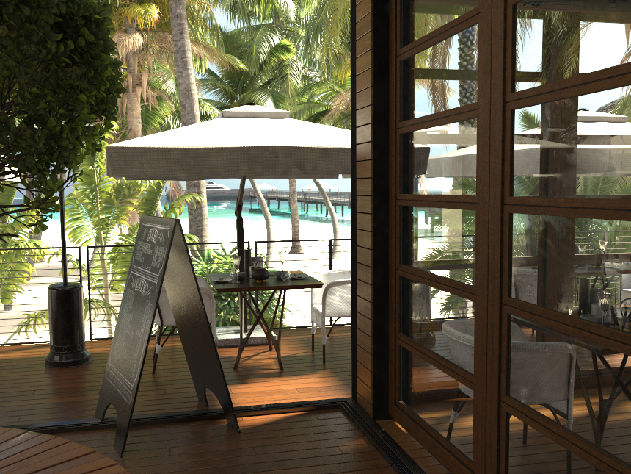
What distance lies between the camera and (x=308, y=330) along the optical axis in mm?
7160

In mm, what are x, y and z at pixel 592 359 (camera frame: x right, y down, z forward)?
(1011, 448, 2408)

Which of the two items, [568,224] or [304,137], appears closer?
[568,224]

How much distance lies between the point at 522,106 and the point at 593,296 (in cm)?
87

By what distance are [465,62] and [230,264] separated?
857 centimetres

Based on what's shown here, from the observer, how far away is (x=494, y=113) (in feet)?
9.80

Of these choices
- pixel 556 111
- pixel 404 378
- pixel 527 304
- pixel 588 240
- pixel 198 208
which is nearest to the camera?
pixel 588 240

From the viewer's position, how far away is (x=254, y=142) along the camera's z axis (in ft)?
15.6

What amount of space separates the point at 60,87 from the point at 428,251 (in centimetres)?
268

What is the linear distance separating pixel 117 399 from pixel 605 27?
133 inches

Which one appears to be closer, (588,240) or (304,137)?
(588,240)

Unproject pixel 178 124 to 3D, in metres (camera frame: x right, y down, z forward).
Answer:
(-5.76, -4.72, 27.22)

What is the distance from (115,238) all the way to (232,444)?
164ft

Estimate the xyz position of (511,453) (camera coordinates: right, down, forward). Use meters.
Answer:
(0.88, 0.97, 2.96)

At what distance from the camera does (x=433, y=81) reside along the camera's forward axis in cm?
365

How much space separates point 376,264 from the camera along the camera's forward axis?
14.2ft

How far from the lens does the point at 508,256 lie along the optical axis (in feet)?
9.61

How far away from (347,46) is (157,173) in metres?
22.0

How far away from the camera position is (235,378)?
5357 millimetres

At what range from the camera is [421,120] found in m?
3.80

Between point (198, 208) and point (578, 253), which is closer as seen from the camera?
point (578, 253)

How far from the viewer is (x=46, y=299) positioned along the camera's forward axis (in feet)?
70.4

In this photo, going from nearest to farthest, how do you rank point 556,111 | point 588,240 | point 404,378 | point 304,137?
point 588,240 < point 556,111 < point 404,378 < point 304,137
